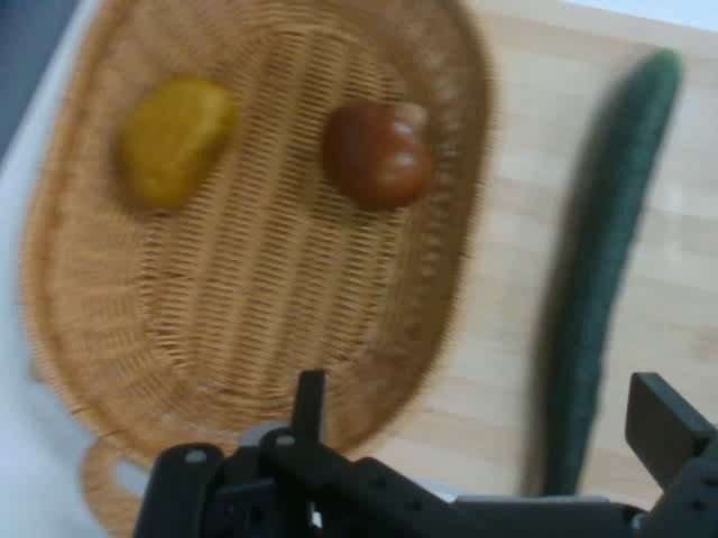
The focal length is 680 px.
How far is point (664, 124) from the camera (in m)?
0.452
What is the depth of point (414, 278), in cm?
45.3
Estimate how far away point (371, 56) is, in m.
0.481
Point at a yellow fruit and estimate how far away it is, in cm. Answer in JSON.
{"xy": [173, 137], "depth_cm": 42.4}
